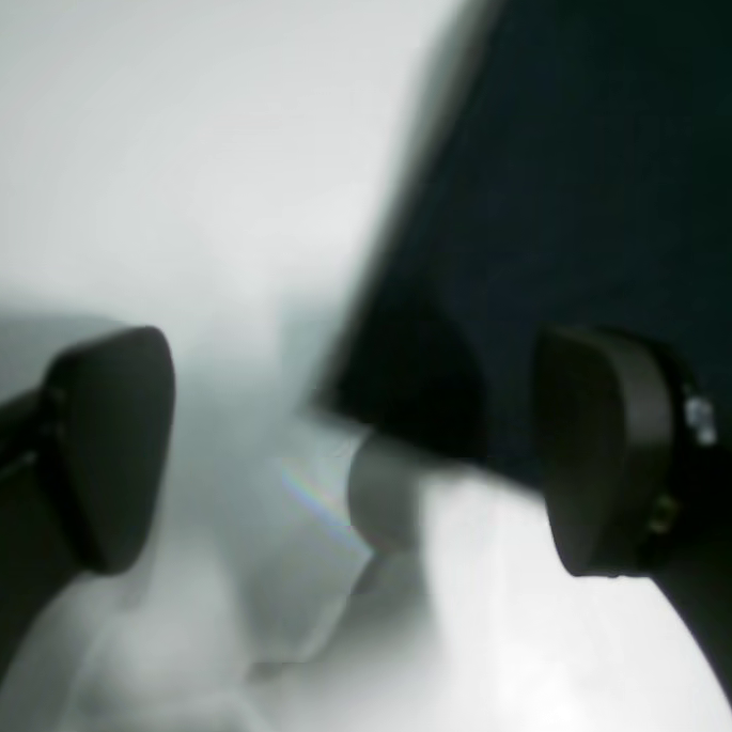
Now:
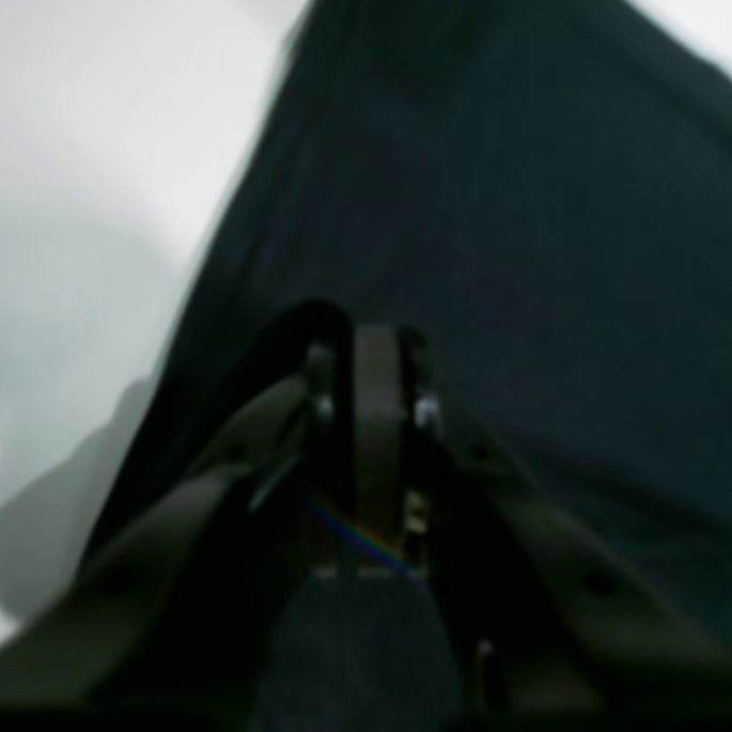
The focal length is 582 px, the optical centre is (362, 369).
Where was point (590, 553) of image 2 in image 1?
on the gripper
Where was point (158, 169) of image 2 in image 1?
out of view
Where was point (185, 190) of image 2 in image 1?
out of view
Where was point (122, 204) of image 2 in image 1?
out of view
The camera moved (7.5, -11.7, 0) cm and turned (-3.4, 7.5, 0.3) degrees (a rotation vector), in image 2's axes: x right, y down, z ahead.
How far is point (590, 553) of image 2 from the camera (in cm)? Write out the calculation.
Match in image 1: it moves with the camera, so can't triangulate
Estimated depth ≈ 6.6 cm
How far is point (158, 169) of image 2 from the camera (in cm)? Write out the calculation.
Match in image 1: out of view, so can't triangulate
Estimated depth ≈ 16.9 cm
